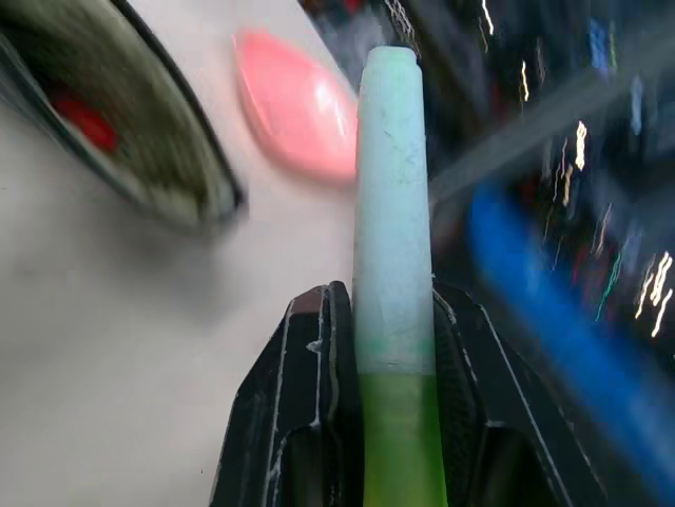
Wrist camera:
Tell me how far into the scene pixel (401, 484) sits, measured from the camera. A rough figure will do. Don't use digits.
=> seven centimetres
What distance separates pixel (359, 455) from the camera? A rough figure will do. Don't use digits.
=> six centimetres
Pixel (307, 332) or pixel (276, 172): which one is nearer the camera?
=> pixel (307, 332)
From this vantage point, how far off is pixel (425, 337)? A rough figure will do. Don't use digits.
=> eight centimetres
How far does pixel (401, 484) sit from pixel (276, 172)? A rough figure will do. Don't use digits.
=> thirty centimetres
Tell me how far into the scene pixel (410, 442) sits, measured from the camera. A rough figure will do. Don't use digits.
=> seven centimetres
